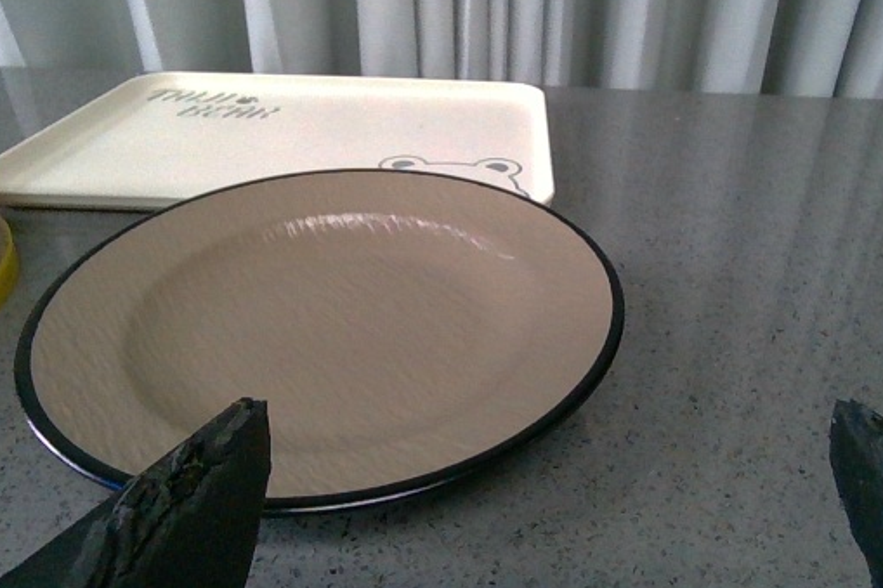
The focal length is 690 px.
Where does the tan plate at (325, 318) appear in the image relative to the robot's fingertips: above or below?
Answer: above
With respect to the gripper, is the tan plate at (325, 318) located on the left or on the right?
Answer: left
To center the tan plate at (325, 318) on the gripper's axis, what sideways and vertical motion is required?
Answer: left 3.0 in / down 4.1 in
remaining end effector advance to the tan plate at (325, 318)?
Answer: 7.0 in
